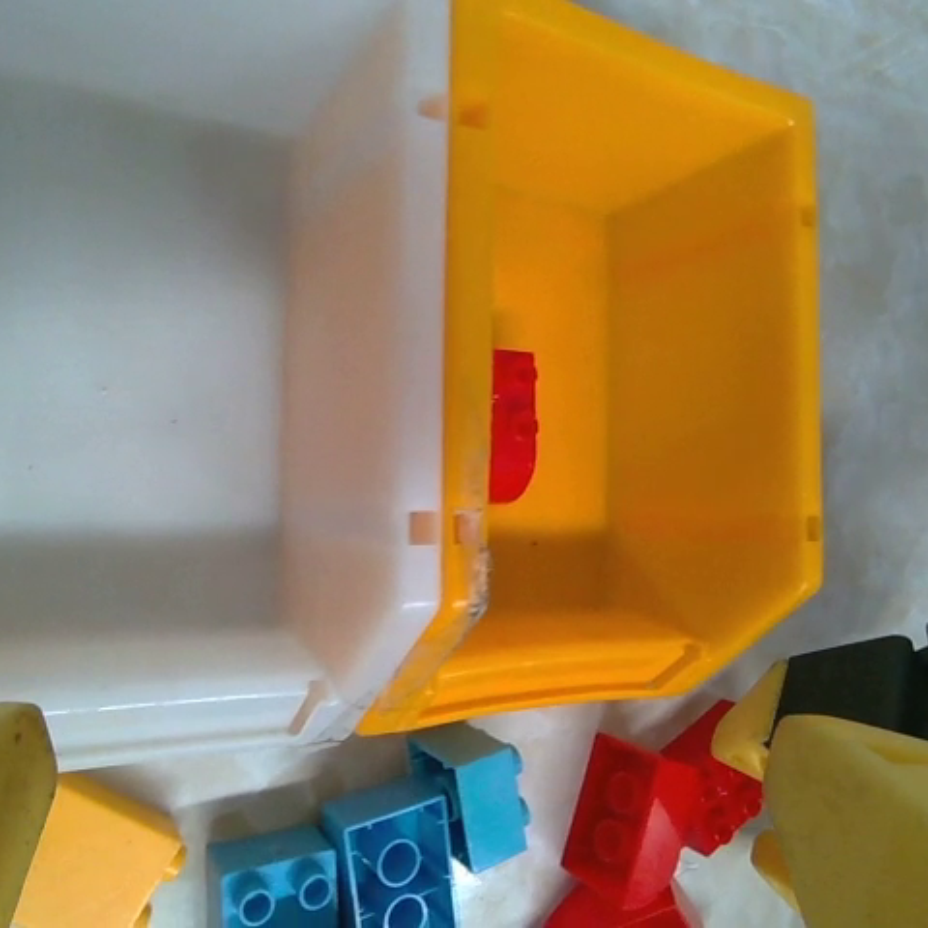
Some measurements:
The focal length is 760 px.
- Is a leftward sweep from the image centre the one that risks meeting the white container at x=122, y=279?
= yes
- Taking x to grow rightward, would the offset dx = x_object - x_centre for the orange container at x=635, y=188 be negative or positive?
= positive
